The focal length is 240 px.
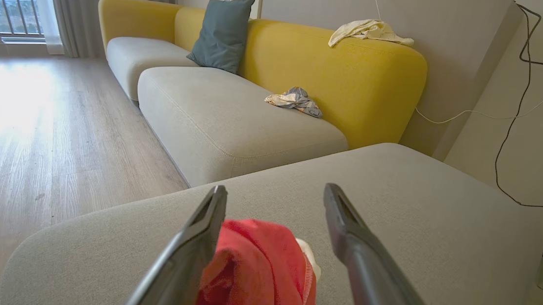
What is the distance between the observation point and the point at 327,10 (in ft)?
4.285

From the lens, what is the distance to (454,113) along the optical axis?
3.095 feet

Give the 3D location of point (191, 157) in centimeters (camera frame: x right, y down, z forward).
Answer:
(-27.5, 1.8, 83.6)

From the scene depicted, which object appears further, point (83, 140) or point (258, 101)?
point (83, 140)

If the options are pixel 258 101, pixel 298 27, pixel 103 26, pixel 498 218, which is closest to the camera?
pixel 498 218

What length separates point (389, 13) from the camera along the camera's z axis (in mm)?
1068

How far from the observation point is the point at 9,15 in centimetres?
237.5

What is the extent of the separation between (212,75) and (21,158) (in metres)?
0.947

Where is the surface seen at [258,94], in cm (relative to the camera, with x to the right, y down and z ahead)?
(-5.6, -25.3, 107.9)

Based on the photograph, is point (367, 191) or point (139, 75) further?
point (139, 75)

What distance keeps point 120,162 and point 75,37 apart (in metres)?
2.508

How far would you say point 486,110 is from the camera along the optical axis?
96.6 cm

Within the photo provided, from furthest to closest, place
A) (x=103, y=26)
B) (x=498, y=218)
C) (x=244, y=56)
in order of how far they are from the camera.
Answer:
1. (x=103, y=26)
2. (x=244, y=56)
3. (x=498, y=218)

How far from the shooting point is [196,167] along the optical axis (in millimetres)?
809

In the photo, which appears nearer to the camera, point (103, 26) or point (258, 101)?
point (258, 101)

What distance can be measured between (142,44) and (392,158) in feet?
6.288

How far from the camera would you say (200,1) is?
2.613 meters

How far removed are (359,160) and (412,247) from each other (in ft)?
1.039

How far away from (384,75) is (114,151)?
1262 mm

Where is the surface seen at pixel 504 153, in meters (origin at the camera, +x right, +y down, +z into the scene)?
(0.929, 0.005, 0.943)

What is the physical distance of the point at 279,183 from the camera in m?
0.542

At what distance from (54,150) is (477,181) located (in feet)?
5.576

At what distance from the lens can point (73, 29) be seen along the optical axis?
261.6cm
